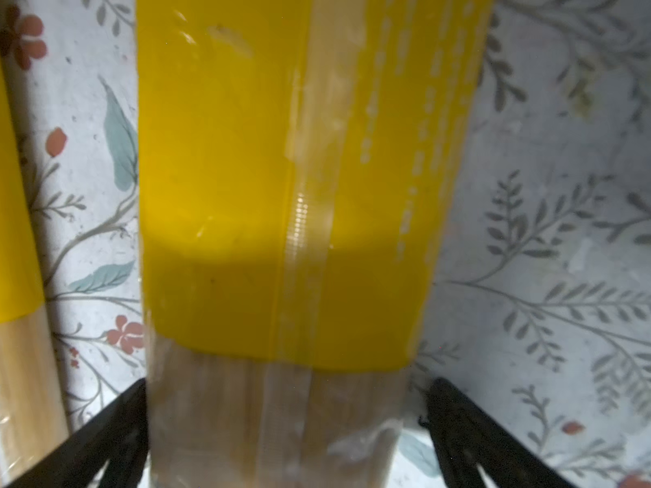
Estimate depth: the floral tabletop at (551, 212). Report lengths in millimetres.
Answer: 87 mm.
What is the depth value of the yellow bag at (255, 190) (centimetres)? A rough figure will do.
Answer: 6 cm.
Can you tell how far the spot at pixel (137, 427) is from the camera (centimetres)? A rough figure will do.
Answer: 8 cm.
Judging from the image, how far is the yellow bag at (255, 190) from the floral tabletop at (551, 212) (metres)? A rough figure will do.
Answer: 0.09 m.
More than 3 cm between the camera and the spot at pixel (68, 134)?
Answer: Yes.
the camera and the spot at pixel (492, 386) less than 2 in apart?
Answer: No.
